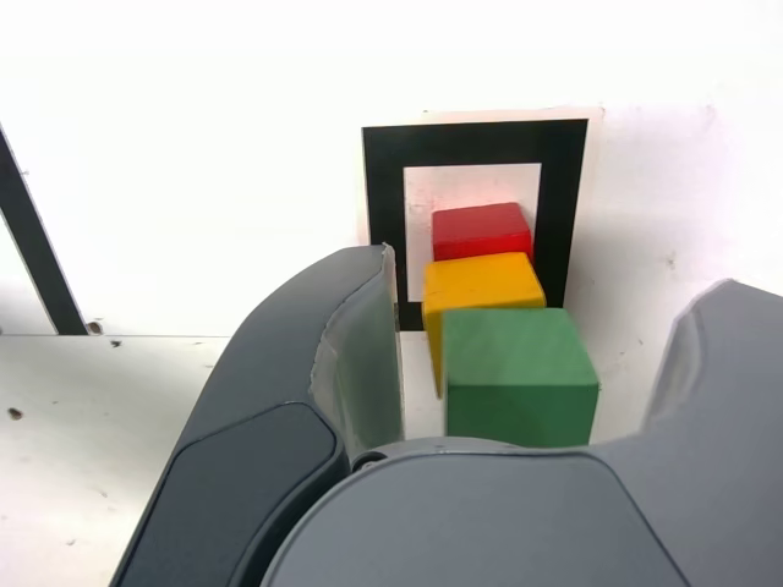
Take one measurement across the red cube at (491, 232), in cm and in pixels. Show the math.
Actual span ≈ 4.0 cm
Endpoints: (432, 232), (530, 232)
Apparent span = 530 − 432 = 98 px
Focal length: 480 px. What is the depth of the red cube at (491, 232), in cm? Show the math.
Distance = focal length × actual span ÷ apparent span = 480 × 4.0 ÷ 98 = 19.6 cm
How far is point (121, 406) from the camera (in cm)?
30.1
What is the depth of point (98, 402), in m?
0.30
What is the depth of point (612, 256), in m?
0.23
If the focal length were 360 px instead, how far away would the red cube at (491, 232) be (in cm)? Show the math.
Distance = focal length × actual span ÷ apparent span = 360 × 4.0 ÷ 98 = 14.7 cm
